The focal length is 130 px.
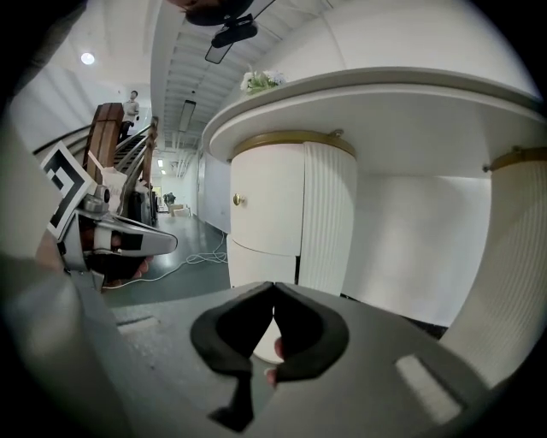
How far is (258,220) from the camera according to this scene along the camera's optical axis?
270 millimetres

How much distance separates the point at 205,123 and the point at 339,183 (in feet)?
12.94

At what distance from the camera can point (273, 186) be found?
248 mm

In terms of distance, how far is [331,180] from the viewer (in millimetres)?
246

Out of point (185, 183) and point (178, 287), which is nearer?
point (178, 287)

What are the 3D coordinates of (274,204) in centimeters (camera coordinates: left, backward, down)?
(0.1, -25.2, -3.2)

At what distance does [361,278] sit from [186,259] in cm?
148.4

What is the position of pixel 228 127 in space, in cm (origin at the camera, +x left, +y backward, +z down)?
(9.0, -21.1, -17.8)

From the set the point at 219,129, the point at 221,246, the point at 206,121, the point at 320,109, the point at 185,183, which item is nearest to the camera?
the point at 320,109

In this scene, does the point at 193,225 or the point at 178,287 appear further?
the point at 193,225

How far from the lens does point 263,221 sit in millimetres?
265

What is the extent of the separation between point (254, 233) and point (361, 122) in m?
0.30

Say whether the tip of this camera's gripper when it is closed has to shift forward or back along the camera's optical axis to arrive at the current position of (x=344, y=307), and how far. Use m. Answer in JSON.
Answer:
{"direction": "back", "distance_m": 0.042}

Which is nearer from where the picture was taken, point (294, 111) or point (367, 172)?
point (294, 111)

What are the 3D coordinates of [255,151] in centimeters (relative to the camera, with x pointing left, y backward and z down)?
(4.0, -25.2, -14.4)

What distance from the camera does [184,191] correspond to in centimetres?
501.4

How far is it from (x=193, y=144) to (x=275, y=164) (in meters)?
4.80

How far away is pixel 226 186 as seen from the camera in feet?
5.69

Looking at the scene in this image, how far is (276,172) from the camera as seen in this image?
0.794 ft

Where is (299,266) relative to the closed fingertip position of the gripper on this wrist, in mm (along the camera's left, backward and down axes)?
(-59, -158, 45)

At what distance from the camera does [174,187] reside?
4.89 meters

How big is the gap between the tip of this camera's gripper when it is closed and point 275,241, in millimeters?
157

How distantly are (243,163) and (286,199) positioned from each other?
0.438 ft

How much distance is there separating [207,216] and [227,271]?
2009 millimetres

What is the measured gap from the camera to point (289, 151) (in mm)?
231

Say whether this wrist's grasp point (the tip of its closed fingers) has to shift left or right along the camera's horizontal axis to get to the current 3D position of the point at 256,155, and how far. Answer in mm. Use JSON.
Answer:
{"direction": "left", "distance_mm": 31}

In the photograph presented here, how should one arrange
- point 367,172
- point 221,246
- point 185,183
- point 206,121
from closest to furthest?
point 367,172 → point 221,246 → point 206,121 → point 185,183
